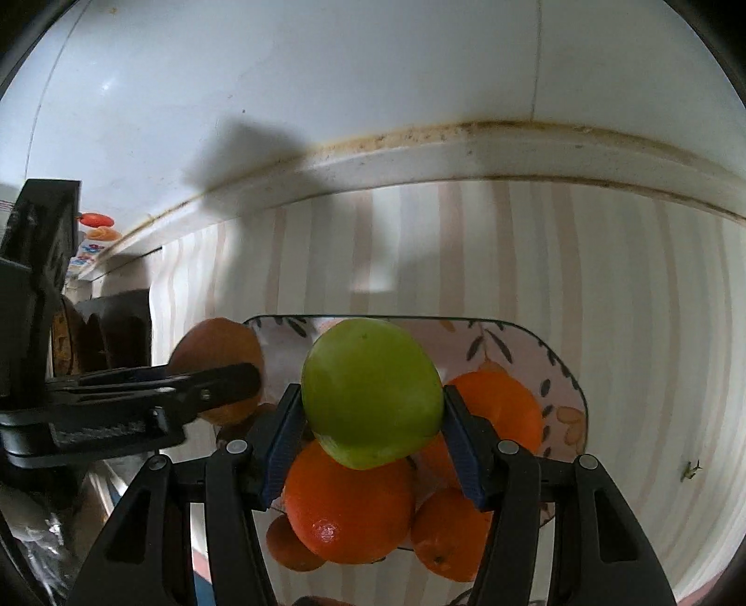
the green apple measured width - 5.0 centimeters
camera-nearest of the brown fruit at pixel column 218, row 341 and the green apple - The green apple
